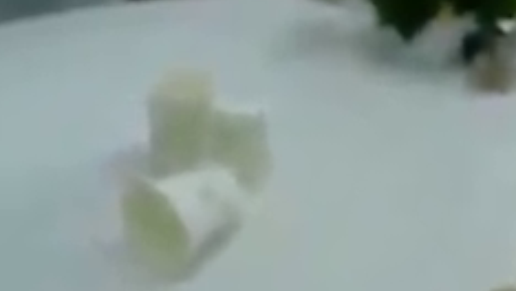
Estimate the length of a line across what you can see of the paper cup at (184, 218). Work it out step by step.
Real size ≈ 6.8 cm
Edge pixels: (177, 174), (192, 261)
Apparent size = √((192 - 177)² + (261 - 174)²) = 88 px
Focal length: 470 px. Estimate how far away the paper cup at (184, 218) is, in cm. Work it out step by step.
Distance = focal length × real size / apparent size = 470 × 6.8 / 88 = 36.3 cm
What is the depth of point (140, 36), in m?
0.826
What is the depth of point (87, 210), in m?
0.391
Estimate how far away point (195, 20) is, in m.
0.955
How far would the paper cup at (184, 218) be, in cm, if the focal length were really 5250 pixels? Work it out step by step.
Distance = focal length × real size / apparent size = 5250 × 6.8 / 88 = 405.7 cm
